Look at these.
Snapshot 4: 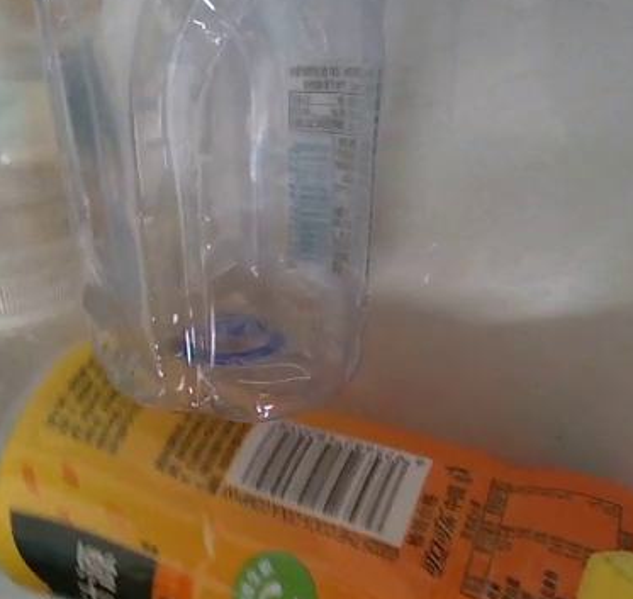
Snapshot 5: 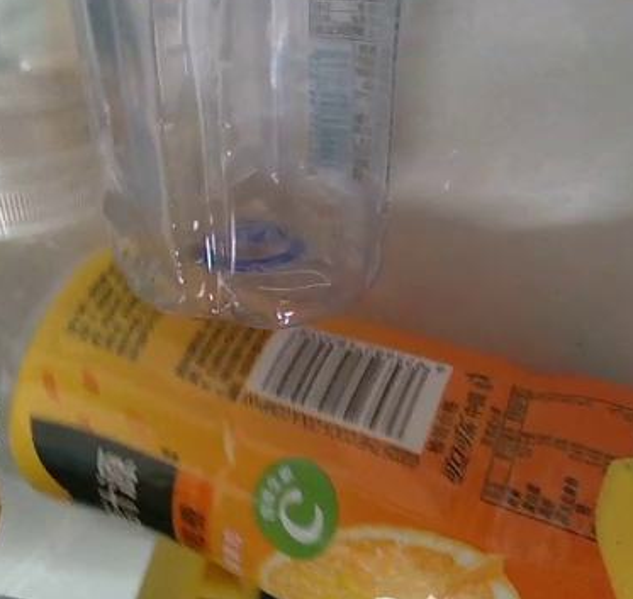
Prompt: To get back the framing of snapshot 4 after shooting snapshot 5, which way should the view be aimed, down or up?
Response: up

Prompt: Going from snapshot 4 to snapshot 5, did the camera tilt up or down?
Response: down

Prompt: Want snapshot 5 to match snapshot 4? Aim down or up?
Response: up

